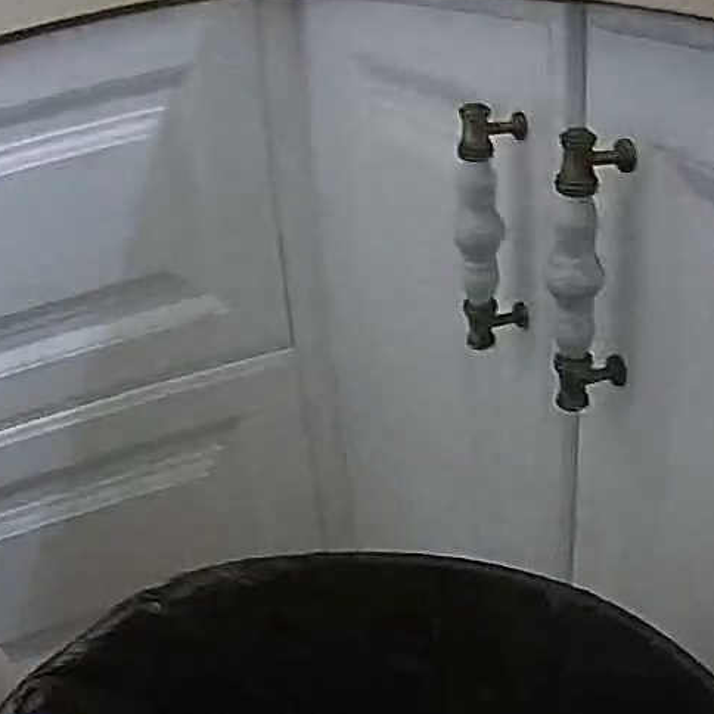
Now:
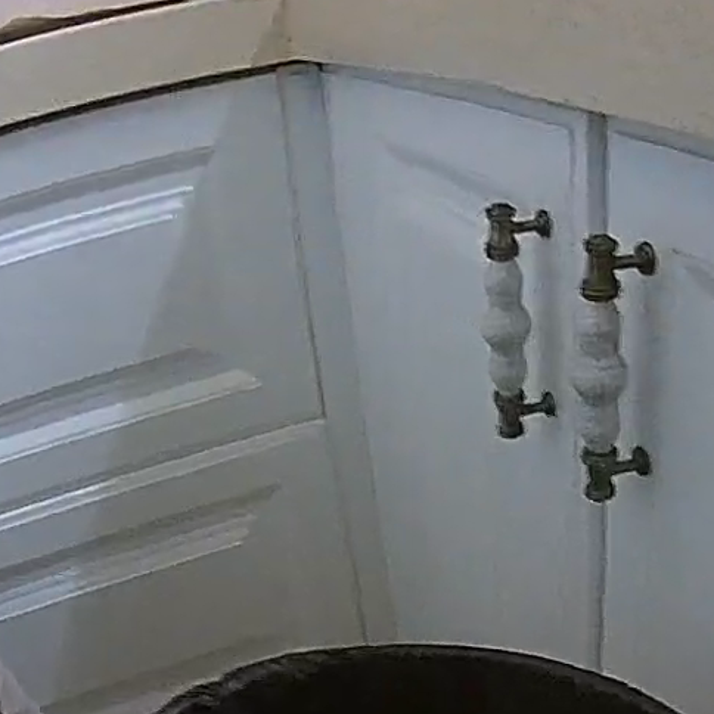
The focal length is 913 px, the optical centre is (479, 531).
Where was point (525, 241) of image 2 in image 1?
[500, 142]
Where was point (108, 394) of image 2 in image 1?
[74, 319]
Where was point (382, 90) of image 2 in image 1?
[360, 5]
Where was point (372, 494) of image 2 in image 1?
[343, 427]
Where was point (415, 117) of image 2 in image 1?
[392, 29]
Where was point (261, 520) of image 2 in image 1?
[229, 450]
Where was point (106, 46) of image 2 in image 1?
out of view
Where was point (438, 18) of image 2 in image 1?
out of view
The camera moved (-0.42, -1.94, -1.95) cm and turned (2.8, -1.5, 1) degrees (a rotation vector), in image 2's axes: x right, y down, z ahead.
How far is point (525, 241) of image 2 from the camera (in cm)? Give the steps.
Match in image 1: (500, 142)
Lens distortion: too large to triangulate
Depth ≈ 41.4 cm
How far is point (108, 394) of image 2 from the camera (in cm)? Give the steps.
Match in image 1: (74, 319)
Lens distortion: too large to triangulate
Depth ≈ 70.8 cm
